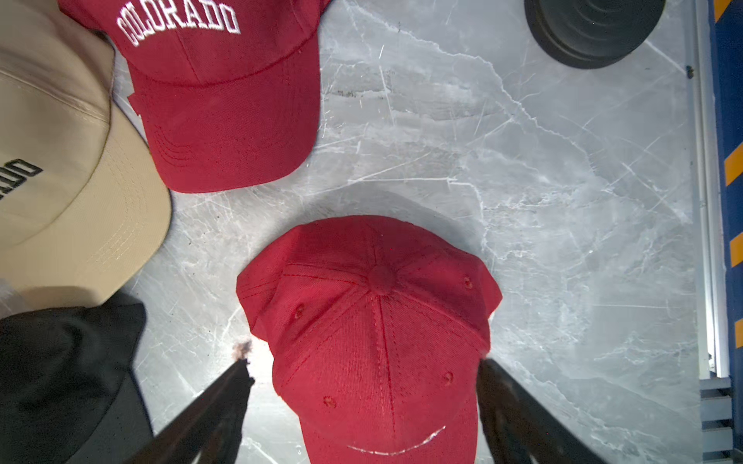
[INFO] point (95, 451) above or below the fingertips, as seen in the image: below
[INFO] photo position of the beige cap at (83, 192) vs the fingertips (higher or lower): higher
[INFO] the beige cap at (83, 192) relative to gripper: 24.5 cm to the left / 1.2 cm up / 15.0 cm forward
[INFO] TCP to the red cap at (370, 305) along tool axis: 5.3 cm
